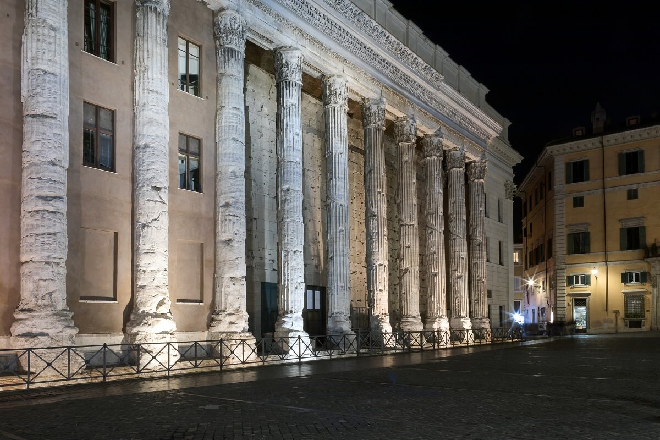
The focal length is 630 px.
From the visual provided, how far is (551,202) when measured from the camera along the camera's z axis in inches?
1932

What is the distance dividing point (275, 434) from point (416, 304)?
1984 cm

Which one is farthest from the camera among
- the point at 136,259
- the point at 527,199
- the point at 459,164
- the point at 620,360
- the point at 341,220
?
the point at 527,199

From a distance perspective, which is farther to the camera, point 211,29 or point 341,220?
point 341,220

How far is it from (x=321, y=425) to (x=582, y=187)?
42973mm

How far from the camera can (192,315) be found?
682 inches

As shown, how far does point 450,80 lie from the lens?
33.5 meters

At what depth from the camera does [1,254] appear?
42.8 feet

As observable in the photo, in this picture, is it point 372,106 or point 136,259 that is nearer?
point 136,259

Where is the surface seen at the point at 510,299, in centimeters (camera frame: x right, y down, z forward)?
(1194, 527, 4178)

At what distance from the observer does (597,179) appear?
45.5 m

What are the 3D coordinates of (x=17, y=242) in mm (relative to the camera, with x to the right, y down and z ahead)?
(-6613, 472, 13352)

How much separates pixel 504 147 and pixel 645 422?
3570 centimetres

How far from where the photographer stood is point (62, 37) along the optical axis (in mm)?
14000

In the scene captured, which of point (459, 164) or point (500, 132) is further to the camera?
point (500, 132)

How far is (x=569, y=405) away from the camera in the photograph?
9.38 m

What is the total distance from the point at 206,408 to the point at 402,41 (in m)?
22.1

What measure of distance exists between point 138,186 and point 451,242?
1985 cm

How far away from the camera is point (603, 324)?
4350 centimetres

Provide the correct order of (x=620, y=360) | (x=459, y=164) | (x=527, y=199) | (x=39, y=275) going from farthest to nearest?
(x=527, y=199)
(x=459, y=164)
(x=620, y=360)
(x=39, y=275)

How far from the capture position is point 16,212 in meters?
13.4

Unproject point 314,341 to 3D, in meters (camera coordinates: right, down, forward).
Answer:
(-0.49, 3.93, 20.41)

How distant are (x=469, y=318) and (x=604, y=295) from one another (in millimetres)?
15414
